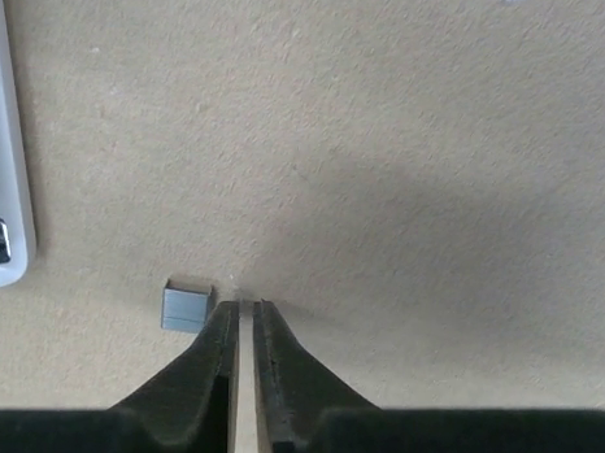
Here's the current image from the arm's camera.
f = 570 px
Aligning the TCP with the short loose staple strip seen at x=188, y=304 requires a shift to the left.
